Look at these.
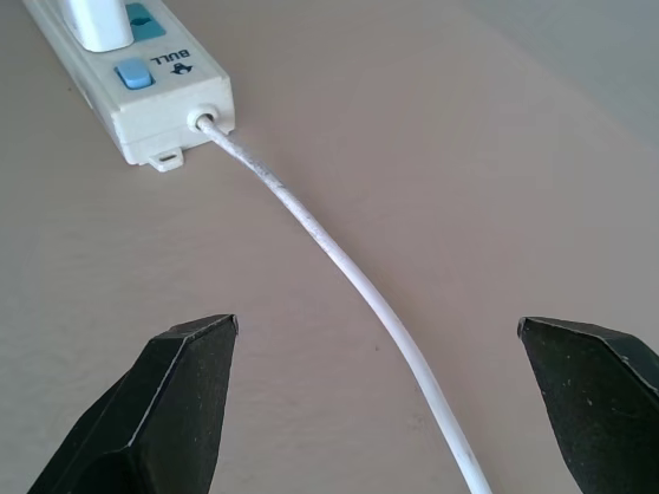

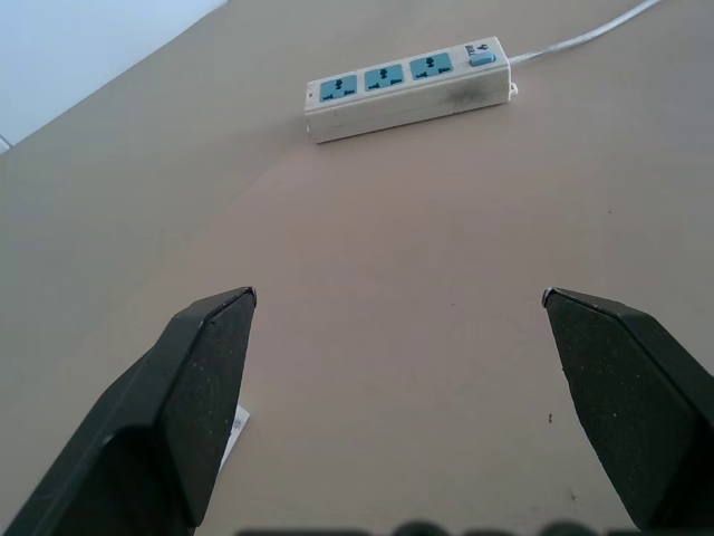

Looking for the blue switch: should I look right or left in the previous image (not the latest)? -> left
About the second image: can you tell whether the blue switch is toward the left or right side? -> right
